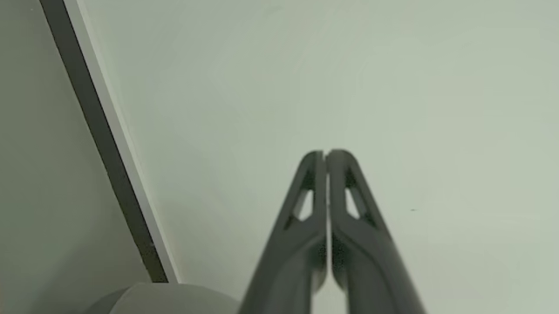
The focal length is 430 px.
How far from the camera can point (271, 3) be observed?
0.649m

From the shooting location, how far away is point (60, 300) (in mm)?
763

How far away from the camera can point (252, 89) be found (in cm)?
73.6

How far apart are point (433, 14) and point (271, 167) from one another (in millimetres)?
401

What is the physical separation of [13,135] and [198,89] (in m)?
0.283

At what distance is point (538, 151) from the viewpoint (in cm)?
72.3

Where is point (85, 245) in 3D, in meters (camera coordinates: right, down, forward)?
(-0.356, 0.163, 0.828)

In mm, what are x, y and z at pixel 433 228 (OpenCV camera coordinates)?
(315, 145, 851)

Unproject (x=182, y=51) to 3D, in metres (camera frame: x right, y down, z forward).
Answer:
(-0.160, -0.177, 0.715)

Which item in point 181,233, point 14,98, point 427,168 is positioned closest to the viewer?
point 14,98

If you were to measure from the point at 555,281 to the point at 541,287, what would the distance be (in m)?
0.031

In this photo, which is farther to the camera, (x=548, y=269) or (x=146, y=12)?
(x=548, y=269)

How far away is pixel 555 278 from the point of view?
2.897 feet

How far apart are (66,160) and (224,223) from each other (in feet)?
1.068

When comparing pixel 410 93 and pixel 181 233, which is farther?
pixel 181 233

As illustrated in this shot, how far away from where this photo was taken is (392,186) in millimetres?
809

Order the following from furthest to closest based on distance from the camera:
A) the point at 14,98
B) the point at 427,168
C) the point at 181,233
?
the point at 181,233, the point at 427,168, the point at 14,98

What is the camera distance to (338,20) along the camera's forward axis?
2.126 ft

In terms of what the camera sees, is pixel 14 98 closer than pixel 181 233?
Yes

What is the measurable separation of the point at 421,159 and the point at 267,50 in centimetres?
34.2

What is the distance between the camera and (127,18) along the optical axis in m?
0.698

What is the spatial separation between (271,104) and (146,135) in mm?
253

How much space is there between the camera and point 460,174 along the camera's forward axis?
0.774 metres
